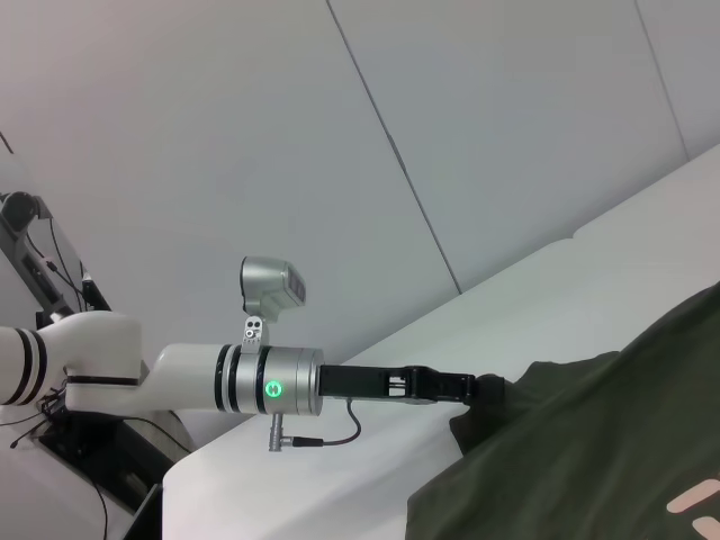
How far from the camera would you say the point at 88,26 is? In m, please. Looks like 0.754 m.
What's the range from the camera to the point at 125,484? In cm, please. Approximately 151.3 cm.
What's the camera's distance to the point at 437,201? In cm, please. About 89.2 cm.
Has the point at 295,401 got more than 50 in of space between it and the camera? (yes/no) no
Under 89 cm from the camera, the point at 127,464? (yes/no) no
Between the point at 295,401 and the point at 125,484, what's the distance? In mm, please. Estimated: 1145 mm.
